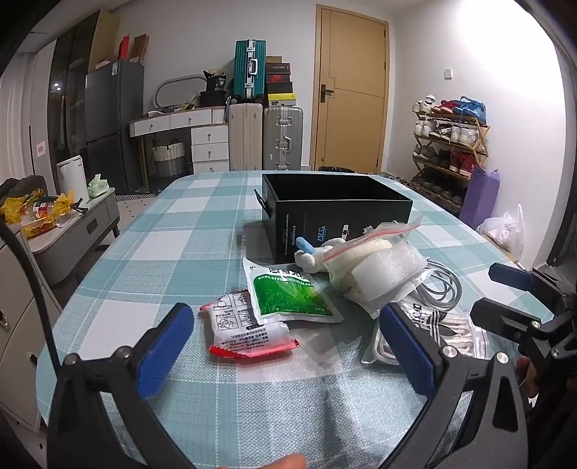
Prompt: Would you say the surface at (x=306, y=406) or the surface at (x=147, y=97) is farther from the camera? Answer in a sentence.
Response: The surface at (x=147, y=97) is further.

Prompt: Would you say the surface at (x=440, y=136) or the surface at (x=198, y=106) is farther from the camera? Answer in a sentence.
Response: The surface at (x=198, y=106) is further.

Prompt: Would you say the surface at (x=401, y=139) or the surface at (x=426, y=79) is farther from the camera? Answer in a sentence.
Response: The surface at (x=401, y=139) is further.

